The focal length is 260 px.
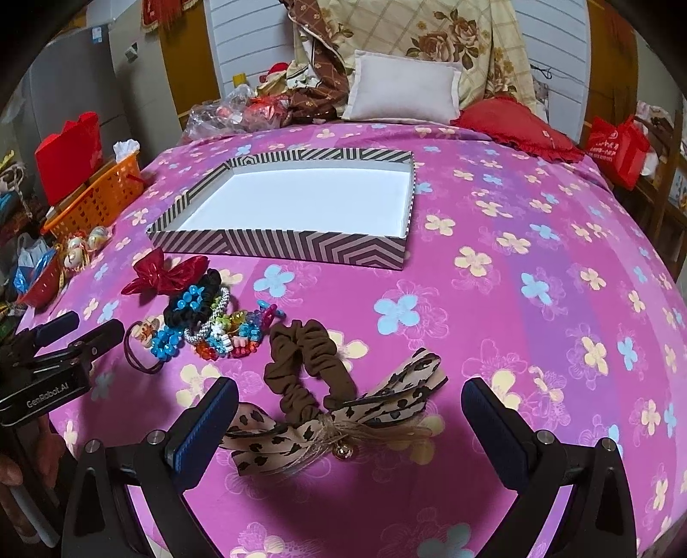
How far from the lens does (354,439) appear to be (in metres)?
0.14

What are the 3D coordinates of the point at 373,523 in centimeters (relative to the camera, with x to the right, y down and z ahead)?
(1.6, 12.5, 11.3)

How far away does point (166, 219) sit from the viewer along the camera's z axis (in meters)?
0.30

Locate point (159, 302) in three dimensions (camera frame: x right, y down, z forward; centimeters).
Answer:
(-20.4, -0.3, 23.8)

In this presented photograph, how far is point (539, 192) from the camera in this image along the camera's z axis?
335mm

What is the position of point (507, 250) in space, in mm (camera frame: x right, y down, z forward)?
(175, -60, 245)

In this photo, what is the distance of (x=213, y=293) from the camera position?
20.9 centimetres

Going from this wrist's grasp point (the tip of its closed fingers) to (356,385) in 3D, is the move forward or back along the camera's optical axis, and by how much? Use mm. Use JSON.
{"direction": "forward", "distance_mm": 42}

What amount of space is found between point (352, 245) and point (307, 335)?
0.289 ft

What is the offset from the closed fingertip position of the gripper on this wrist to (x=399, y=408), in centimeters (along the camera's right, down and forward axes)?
(2.9, 2.3, 1.3)

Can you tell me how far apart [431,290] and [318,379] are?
118 mm

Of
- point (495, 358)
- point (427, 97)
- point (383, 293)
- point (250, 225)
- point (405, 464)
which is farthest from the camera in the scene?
point (427, 97)

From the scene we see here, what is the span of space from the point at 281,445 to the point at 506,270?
0.802 ft

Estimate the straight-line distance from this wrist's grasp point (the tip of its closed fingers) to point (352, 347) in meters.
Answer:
0.06

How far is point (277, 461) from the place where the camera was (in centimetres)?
12.4

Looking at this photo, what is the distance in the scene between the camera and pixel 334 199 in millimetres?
319

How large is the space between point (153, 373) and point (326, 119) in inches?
37.25

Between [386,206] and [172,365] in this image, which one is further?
[386,206]

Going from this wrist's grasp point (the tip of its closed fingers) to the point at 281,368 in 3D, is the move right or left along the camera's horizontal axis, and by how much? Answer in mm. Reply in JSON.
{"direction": "left", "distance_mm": 41}

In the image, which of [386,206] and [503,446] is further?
[386,206]

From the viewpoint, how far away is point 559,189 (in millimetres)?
348

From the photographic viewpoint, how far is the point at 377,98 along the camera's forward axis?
0.70 metres

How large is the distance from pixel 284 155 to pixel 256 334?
1.090ft

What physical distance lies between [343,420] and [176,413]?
132 mm

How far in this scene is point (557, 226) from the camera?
0.27 m

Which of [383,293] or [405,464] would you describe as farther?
[383,293]

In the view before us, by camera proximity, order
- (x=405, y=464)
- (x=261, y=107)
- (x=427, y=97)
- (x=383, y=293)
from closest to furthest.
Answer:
(x=405, y=464), (x=383, y=293), (x=427, y=97), (x=261, y=107)
